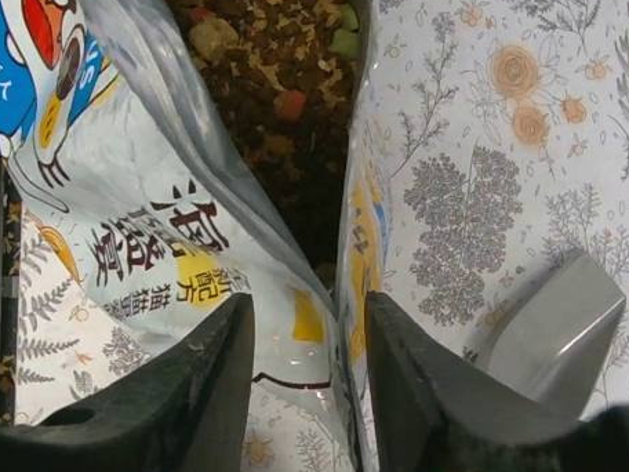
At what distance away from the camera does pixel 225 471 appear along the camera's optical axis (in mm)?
105

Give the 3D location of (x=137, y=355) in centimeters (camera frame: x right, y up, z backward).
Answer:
(-11.4, -7.7, -38.2)

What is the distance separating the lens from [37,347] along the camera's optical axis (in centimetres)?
37.1

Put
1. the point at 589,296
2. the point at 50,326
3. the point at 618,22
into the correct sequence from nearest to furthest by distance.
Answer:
the point at 50,326 < the point at 589,296 < the point at 618,22

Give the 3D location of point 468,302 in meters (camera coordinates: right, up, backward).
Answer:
(0.110, -0.048, -0.428)

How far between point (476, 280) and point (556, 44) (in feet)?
0.620

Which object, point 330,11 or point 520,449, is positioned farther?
point 330,11

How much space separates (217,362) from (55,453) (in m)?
0.056

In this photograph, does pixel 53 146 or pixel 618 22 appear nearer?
pixel 53 146

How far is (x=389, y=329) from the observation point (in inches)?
4.48

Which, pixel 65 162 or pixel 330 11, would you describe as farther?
pixel 330 11

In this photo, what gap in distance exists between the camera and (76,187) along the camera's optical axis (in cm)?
20.4

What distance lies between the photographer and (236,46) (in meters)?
0.277

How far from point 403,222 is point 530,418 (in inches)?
13.78

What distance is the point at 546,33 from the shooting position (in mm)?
445

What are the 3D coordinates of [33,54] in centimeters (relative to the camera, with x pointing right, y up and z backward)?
(-10.7, 6.9, -22.4)

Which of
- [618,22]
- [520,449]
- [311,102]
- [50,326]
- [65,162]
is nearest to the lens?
[520,449]

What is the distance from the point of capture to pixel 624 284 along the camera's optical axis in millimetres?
454

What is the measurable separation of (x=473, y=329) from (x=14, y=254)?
31.2cm

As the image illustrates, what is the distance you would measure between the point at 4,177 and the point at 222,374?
32.9 centimetres

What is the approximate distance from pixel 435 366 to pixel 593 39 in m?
0.443

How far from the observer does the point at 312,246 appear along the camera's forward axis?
0.842 ft

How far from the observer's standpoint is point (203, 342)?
4.21 inches
